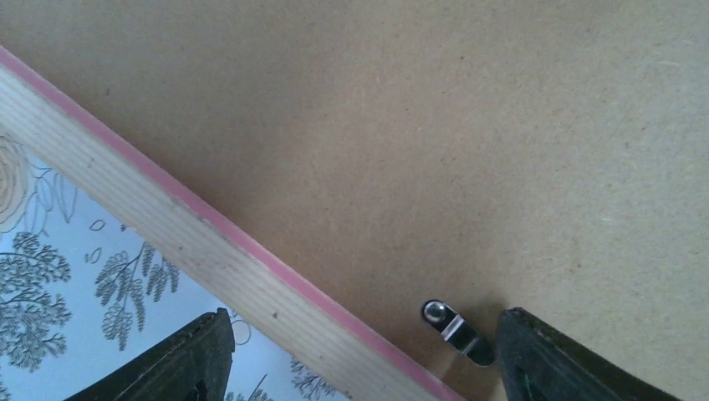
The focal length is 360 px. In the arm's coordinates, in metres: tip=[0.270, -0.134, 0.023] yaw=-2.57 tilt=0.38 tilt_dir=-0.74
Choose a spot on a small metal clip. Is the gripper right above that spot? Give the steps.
Small metal clip: at (461, 336)
Where the gripper would land: (365, 321)
Offset right in the image ≈ 0.026 m
Offset up in the image ≈ -0.005 m
Image right, in the arm's axes = (cos(yaw), sin(yaw)) = (cos(-2.57), sin(-2.57)) = (-0.841, -0.541)
Image up, in the arm's axes = (-sin(yaw), cos(yaw)) = (0.541, -0.841)
Move = offset right × image right + offset up × image up = 0.026 × (-0.841, -0.541) + (-0.005) × (0.541, -0.841) = (-0.025, -0.010) m
Goal = tip + move = (0.270, -0.134) + (-0.025, -0.010) = (0.245, -0.144) m
Length of the move = √((-0.025)² + (-0.010)²) = 0.027 m
Lined up (within 0.02 m)? 0.027 ≥ 0.02, so no
